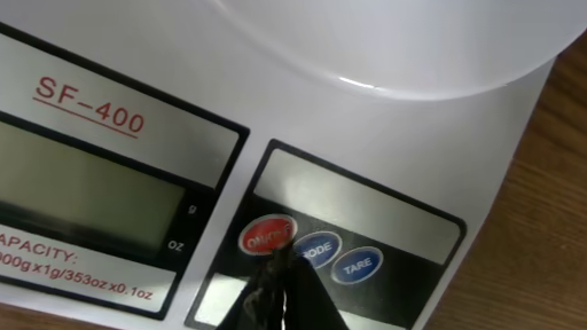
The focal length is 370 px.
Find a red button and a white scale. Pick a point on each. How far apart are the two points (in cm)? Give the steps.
Red button: pixel (267, 234), depth ≈ 9.9 cm
White scale: pixel (125, 178), depth ≈ 8.7 cm
Difference across the image ≈ 3.6 cm
Depth difference = 9.9 - 8.7 = 1.2 cm
Total distance = √(difference across the image² + depth difference²) = √(3.6² + 1.2²) = 3.8 cm
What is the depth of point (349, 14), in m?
0.080
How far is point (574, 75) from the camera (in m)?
0.148
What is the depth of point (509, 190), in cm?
14.5
